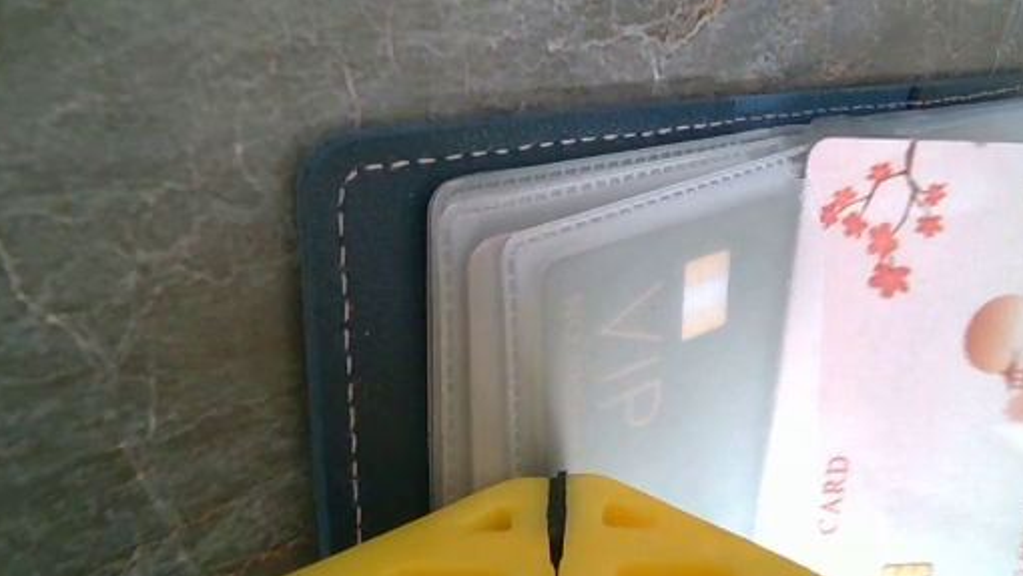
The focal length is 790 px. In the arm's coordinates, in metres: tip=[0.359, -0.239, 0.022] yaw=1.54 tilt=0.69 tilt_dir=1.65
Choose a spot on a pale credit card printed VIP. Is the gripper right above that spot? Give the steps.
Pale credit card printed VIP: at (654, 344)
Where the gripper would land: (499, 469)
Offset right in the image ~ 0.019 m
Offset up in the image ~ 0.016 m
Image right, in the arm's axes = (cos(yaw), sin(yaw)) = (cos(1.54), sin(1.54)) = (0.031, 1.000)
Image up, in the arm's axes = (-sin(yaw), cos(yaw)) = (-1.000, 0.031)
Move = offset right * image right + offset up * image up = 0.019 * (0.031, 1.000) + 0.016 * (-1.000, 0.031) = (-0.015, 0.019) m
New position = tip + move = (0.359, -0.239) + (-0.015, 0.019) = (0.344, -0.220) m
Distance to move = sqrt((-0.015)**2 + 0.019**2) = 0.024 m
Lined up (within 0.02 m)? 0.024 >= 0.02, so no
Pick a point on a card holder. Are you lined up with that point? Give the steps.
Card holder: at (374, 324)
Where the gripper would land: (499, 469)
Offset right in the image ~ -0.016 m
Offset up in the image ~ 0.028 m
Image right, in the arm's axes = (cos(yaw), sin(yaw)) = (cos(1.54), sin(1.54)) = (0.031, 1.000)
Image up, in the arm's axes = (-sin(yaw), cos(yaw)) = (-1.000, 0.031)
Move = offset right * image right + offset up * image up = -0.016 * (0.031, 1.000) + 0.028 * (-1.000, 0.031) = (-0.028, -0.015) m
New position = tip + move = (0.359, -0.239) + (-0.028, -0.015) = (0.331, -0.254) m
Distance to move = sqrt((-0.028)**2 + (-0.015)**2) = 0.032 m
Lined up (within 0.02 m)? 0.032 >= 0.02, so no
